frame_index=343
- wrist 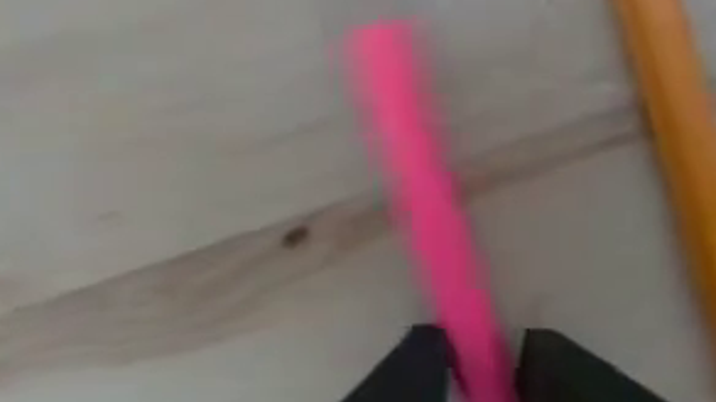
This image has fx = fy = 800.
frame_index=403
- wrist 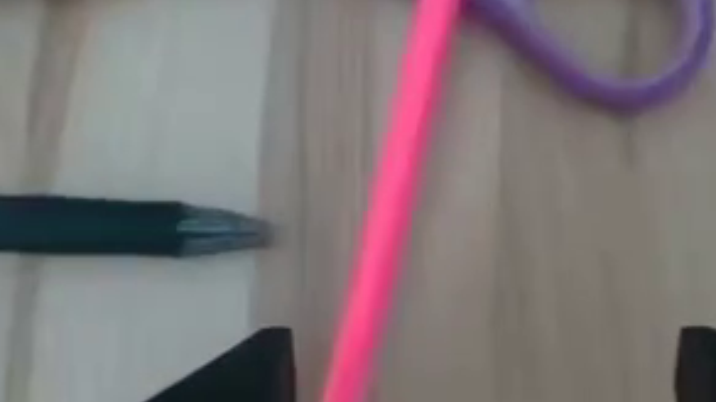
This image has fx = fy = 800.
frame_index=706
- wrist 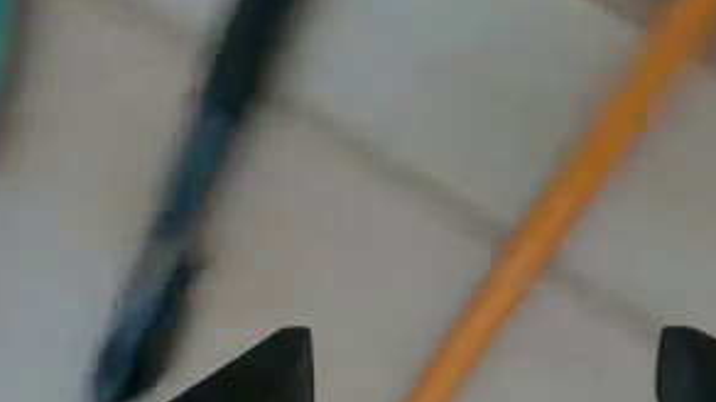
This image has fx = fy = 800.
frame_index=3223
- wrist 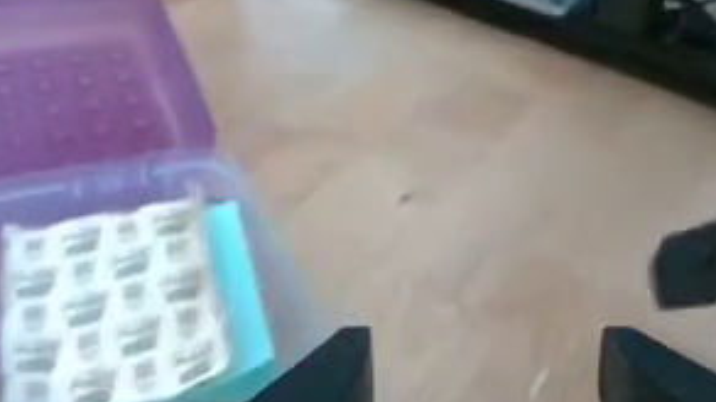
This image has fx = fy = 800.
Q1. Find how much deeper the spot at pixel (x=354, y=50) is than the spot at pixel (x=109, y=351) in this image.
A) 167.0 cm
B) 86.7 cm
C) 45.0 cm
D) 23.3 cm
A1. D) 23.3 cm

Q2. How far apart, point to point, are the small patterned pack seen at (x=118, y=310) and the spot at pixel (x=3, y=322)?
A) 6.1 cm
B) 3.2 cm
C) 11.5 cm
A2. B) 3.2 cm

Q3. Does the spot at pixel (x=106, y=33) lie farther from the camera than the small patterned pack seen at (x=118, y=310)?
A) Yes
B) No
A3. A) Yes

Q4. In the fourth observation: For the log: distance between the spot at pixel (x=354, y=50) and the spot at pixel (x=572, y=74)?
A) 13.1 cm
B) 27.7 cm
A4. A) 13.1 cm

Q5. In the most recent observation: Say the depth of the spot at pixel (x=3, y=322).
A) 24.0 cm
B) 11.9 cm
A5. A) 24.0 cm

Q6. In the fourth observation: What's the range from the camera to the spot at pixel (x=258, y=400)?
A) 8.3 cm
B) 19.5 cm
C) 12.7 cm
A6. A) 8.3 cm

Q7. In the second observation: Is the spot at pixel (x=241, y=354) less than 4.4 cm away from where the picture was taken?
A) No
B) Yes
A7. A) No

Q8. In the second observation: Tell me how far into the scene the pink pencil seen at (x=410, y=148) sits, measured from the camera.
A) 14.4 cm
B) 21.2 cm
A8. A) 14.4 cm

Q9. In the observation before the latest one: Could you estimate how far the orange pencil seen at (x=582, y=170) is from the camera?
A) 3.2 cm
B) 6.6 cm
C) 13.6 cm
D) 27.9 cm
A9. C) 13.6 cm

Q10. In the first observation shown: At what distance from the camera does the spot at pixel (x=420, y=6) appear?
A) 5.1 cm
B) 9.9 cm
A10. B) 9.9 cm

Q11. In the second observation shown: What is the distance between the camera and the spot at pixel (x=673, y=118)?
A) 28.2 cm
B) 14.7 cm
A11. B) 14.7 cm

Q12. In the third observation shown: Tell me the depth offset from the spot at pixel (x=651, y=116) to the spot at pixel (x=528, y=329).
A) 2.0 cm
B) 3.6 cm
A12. A) 2.0 cm

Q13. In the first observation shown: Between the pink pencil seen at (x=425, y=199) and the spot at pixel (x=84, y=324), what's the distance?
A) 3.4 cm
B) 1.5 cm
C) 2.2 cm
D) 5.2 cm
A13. D) 5.2 cm

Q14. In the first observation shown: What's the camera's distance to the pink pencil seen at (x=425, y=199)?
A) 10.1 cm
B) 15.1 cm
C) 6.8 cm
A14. A) 10.1 cm

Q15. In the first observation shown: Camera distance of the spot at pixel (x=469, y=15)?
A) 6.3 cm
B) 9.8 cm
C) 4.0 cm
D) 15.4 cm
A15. B) 9.8 cm

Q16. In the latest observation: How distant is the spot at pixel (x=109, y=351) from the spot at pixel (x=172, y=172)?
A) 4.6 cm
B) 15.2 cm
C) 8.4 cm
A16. C) 8.4 cm

